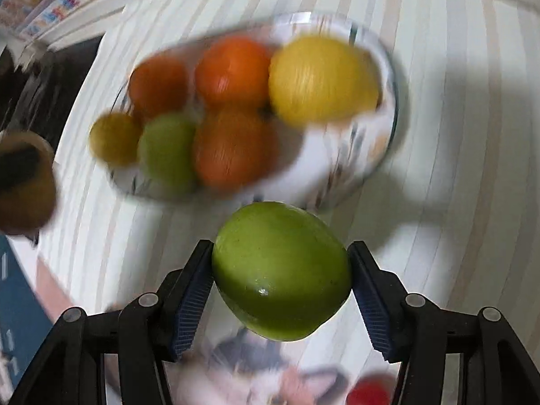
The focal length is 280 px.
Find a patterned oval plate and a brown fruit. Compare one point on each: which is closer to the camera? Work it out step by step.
Patterned oval plate: pixel (323, 162), depth ≈ 18.5 cm
Brown fruit: pixel (234, 144), depth ≈ 16.2 cm
Compare the depths: 16.2 < 18.5
Closer: brown fruit
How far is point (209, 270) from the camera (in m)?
0.107
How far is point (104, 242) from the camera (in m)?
0.261
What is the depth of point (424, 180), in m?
0.167
